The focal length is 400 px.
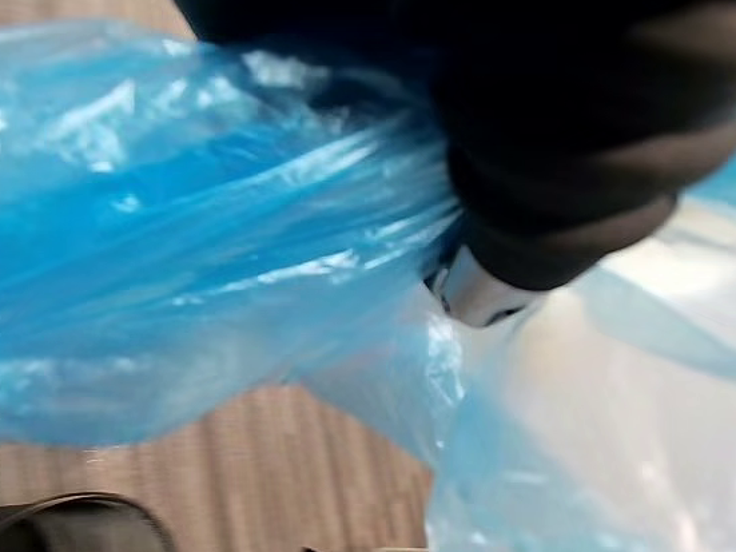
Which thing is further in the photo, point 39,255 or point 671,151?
point 39,255

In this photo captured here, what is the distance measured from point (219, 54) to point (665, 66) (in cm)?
6.8

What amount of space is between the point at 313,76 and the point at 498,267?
4.8 centimetres

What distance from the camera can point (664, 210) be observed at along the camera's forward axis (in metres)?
0.06

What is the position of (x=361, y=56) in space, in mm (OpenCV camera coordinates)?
(-1, -37, 69)

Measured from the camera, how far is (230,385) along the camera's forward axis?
4.22 inches

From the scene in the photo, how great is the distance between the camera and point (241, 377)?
0.351 feet

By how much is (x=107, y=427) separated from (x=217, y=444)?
81.6cm

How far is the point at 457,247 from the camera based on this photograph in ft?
0.30

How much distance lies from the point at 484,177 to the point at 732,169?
141mm

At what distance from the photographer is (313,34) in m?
0.07

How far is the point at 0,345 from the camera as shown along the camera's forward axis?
0.08m

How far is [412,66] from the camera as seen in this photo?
68 mm

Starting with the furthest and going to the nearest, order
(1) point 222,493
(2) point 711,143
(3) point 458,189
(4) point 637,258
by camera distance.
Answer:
(1) point 222,493
(4) point 637,258
(3) point 458,189
(2) point 711,143

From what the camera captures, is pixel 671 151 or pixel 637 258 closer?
pixel 671 151

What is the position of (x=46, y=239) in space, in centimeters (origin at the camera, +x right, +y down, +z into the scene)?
(-5.5, -0.6, 7.3)

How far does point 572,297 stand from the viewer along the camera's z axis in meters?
0.15

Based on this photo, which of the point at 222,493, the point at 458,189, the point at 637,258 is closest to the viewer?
the point at 458,189

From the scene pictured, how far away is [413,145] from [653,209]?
0.134ft

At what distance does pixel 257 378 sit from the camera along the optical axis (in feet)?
0.37

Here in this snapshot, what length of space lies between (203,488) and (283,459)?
20.1 cm

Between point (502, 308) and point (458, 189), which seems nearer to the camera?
point (458, 189)

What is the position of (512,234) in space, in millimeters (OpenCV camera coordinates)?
(23, -7, 63)
